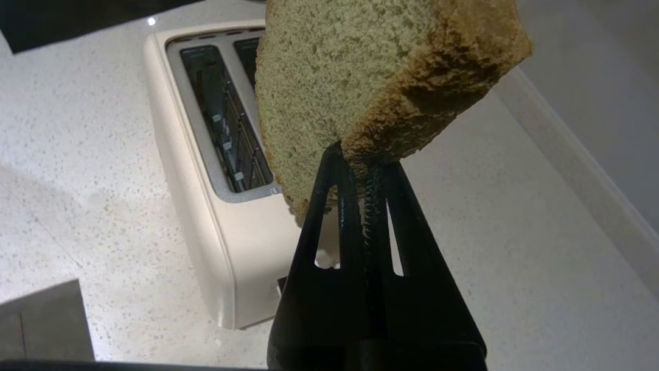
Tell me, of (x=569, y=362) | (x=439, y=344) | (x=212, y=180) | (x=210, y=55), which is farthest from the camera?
(x=569, y=362)

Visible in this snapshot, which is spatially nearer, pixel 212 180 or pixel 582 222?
pixel 212 180

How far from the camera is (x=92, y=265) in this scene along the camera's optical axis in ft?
1.175

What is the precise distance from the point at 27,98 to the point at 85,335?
0.269 metres

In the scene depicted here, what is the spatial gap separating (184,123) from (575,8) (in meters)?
0.497

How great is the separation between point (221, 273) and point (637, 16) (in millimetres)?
514

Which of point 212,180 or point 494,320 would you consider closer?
point 212,180

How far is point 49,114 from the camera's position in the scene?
417 mm

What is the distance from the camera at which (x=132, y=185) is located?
404mm

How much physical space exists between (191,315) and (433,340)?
33.4 centimetres

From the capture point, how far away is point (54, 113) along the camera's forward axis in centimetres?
41.9

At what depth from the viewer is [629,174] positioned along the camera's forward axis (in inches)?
19.63

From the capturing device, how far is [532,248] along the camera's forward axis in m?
0.485

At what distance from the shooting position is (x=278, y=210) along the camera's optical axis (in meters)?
0.246

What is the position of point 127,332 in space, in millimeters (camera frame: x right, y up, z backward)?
(-176, -127, -340)

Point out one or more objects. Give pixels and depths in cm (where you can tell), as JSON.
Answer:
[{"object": "bread", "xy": [379, 56]}, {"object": "toaster", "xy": [215, 161], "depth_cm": 25.8}]

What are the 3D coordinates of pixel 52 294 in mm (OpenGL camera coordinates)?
(-247, -97, -345)

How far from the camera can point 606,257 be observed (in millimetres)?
505
